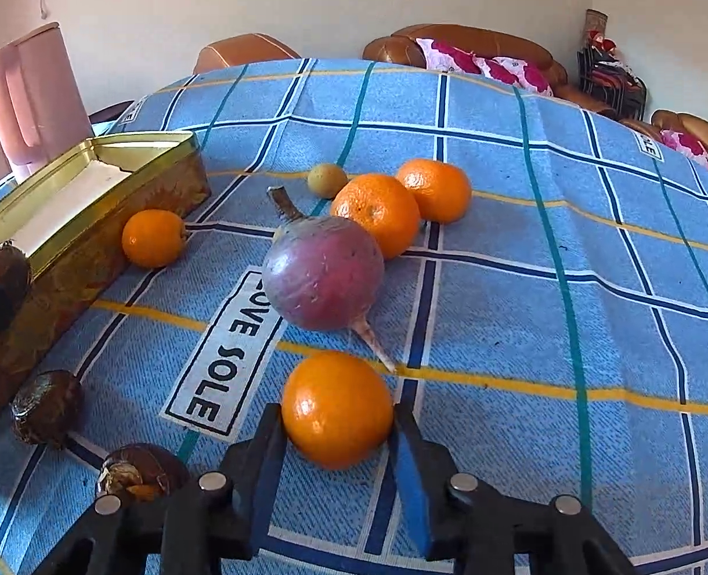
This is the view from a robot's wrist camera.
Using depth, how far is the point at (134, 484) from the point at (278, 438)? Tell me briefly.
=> About 5.1 cm apart.
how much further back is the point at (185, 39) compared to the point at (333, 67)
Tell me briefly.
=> My estimate is 135.2 cm.
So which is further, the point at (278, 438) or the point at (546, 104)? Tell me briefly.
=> The point at (546, 104) is deeper.
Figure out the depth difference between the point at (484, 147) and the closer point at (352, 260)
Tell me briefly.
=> Depth difference is 14.1 cm.
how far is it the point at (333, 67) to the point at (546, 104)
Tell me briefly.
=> Estimated: 22.2 cm.
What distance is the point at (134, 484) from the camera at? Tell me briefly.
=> About 8.3 cm.
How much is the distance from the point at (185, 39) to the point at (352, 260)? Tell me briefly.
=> Around 246.8 cm, point to point.
